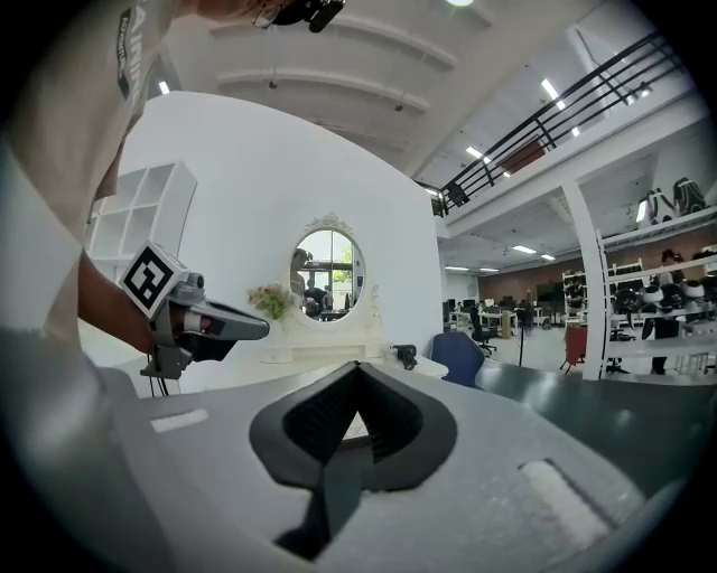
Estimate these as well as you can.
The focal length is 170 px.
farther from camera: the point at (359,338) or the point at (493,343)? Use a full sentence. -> Of the point at (359,338) and the point at (493,343), the one sitting further away is the point at (493,343).
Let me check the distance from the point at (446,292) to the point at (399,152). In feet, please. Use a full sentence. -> Taking depth into account, the point at (446,292) and the point at (399,152) are 15 ft apart.
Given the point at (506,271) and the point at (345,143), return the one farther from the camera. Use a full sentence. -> Comparing the point at (345,143) and the point at (506,271), the more distant object is the point at (506,271).
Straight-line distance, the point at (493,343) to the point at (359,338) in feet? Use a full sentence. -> The distance of the point at (493,343) from the point at (359,338) is about 16 ft.
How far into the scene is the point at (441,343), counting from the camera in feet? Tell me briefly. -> The depth at the point at (441,343) is 4 ft.
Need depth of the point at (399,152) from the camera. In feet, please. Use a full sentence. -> The z-distance from the camera to the point at (399,152) is 14 ft.
